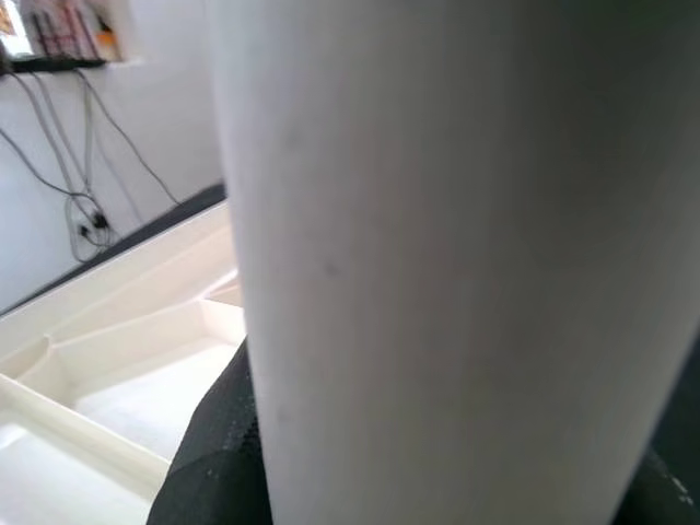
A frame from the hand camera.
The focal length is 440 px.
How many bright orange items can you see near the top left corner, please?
Just one.
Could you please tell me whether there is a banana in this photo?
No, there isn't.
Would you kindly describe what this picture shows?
A large, smooth grey-white object fills much of the view, with dark shapes beside it at the bottom, a cream tray with compartments at the lower left, and cables hanging against a pale wall behind.
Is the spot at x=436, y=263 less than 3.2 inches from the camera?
Yes.
